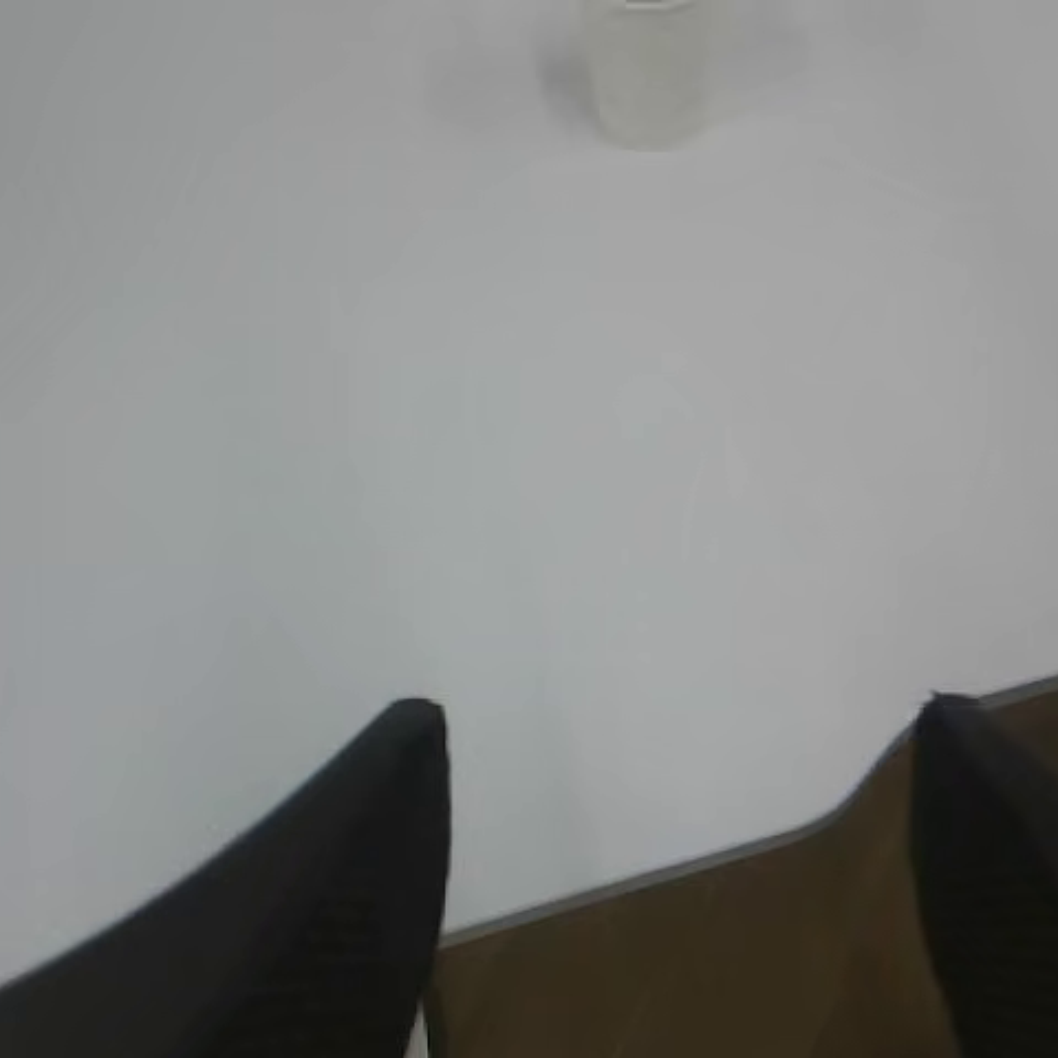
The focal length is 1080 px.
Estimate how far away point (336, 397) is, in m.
0.434
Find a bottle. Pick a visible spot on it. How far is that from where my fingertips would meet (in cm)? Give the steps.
Where the fingertips would meet: at (681, 778), depth ≈ 12.0 cm
Bottle: at (644, 45), depth ≈ 45.9 cm
Forward = object depth - fingertip depth = 45.9 - 12.0 = 33.9 cm
Right of the fingertips ≈ -0.9 cm
Down from the fingertips ≈ -22.0 cm
Total distance = √(forward² + right² + down²) = √(33.9² + (-0.9)² + (-22.0)²) = 40.4 cm
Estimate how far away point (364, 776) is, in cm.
9.8
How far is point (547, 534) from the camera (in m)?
0.398
